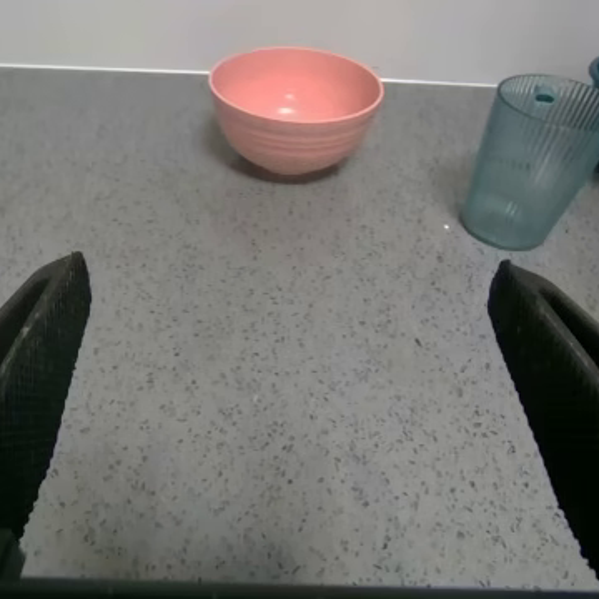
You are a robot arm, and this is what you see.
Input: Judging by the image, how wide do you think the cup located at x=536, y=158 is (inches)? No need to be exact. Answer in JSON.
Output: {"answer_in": 3}
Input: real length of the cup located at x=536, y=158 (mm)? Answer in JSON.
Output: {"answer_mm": 131}
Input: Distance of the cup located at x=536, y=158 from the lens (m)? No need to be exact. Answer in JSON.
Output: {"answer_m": 0.36}
